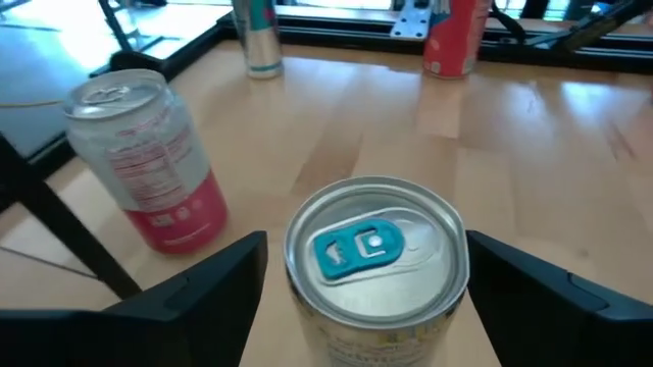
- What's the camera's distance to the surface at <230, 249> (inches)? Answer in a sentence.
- Along the camera's viewing axis, the surface at <230, 249> is 3.5 in out.
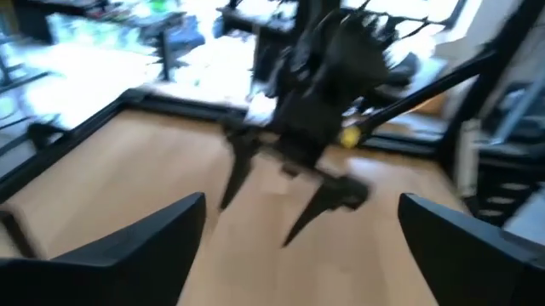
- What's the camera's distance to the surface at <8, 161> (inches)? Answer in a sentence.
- Along the camera's viewing axis, the surface at <8, 161> is 16.3 in out.
